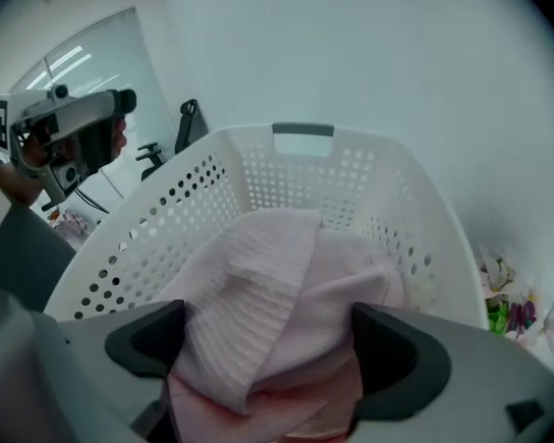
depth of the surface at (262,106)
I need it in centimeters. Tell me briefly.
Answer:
44.5 cm.
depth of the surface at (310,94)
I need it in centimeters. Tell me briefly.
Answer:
31.7 cm.
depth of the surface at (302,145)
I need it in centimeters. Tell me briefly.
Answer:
43.3 cm.
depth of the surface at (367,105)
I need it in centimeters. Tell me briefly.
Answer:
23.4 cm.
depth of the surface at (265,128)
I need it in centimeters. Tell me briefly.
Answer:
20.1 cm.
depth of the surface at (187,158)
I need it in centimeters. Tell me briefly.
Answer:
18.0 cm.
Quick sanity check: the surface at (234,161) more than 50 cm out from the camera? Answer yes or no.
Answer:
No.
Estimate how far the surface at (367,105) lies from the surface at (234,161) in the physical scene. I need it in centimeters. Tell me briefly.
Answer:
Somewhere around 27.1 cm.
